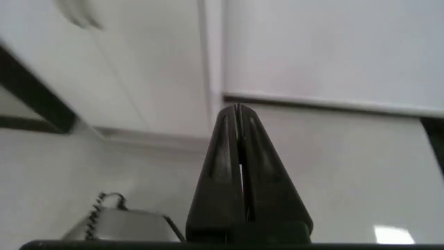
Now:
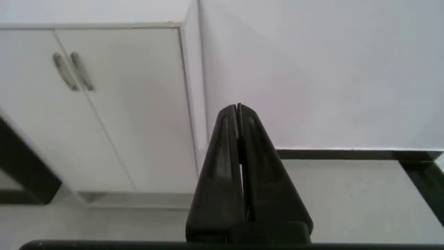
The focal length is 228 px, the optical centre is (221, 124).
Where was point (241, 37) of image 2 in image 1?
out of view
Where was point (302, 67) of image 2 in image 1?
[341, 9]
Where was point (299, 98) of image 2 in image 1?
[329, 47]
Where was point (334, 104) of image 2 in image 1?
[368, 56]
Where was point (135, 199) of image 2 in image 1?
[149, 138]
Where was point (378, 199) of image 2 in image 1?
[389, 159]
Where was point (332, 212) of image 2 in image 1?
[340, 166]
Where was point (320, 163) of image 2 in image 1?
[337, 117]
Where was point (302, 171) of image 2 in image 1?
[317, 125]
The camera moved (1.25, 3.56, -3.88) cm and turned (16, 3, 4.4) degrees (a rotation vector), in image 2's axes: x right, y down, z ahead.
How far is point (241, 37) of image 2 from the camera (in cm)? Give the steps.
Same point in image 1: out of view, so can't triangulate
Depth by eye ≈ 73.6 cm
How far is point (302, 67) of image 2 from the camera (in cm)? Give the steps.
Same point in image 1: (341, 9)
Lens distortion: small
Corrected for the turn = (341, 9) rotated by (-16, -3, -4.4) degrees = (310, 75)
Parallax in x = 310 - 302 = 8 px, too small to triangulate
Depth by eye ≈ 81.0 cm
